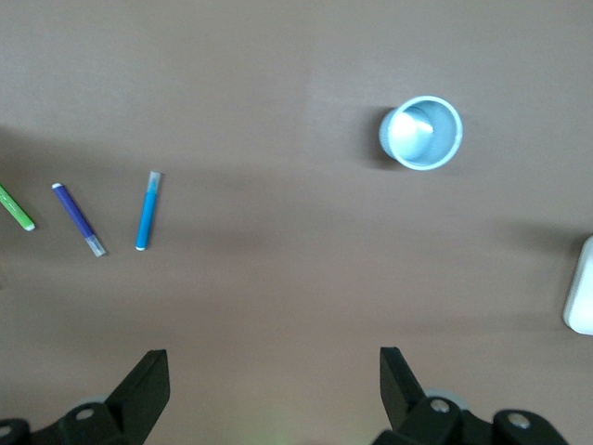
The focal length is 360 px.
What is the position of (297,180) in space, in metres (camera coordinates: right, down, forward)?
(0.001, -0.064, 0.555)

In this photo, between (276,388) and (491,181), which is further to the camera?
(276,388)

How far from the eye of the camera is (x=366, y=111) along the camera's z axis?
20.76 inches

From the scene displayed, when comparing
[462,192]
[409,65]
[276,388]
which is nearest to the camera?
[409,65]

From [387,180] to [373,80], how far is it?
14.7 centimetres

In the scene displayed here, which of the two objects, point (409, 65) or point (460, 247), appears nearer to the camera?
point (409, 65)

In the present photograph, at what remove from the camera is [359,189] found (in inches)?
21.81

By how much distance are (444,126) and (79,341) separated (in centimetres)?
69.9

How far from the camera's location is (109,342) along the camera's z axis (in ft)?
2.09

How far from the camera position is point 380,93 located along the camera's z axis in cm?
52.0

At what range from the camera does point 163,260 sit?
0.60 m

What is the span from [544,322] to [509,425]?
0.62 m

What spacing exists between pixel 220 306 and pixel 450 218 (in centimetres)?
40.2

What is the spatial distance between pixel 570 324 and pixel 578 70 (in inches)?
15.49

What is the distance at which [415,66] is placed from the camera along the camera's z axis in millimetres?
510

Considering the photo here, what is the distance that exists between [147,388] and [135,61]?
1.724ft

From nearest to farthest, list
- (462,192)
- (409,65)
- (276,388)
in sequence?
(409,65), (462,192), (276,388)

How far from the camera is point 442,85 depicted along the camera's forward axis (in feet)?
1.69

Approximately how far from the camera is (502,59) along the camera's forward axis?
502 mm

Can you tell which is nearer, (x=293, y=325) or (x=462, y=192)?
(x=462, y=192)

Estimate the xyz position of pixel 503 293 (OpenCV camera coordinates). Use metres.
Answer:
(0.339, 0.116, 0.582)

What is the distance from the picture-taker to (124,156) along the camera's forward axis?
21.95 inches

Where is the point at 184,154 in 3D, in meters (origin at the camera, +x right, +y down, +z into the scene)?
(-0.173, -0.104, 0.553)
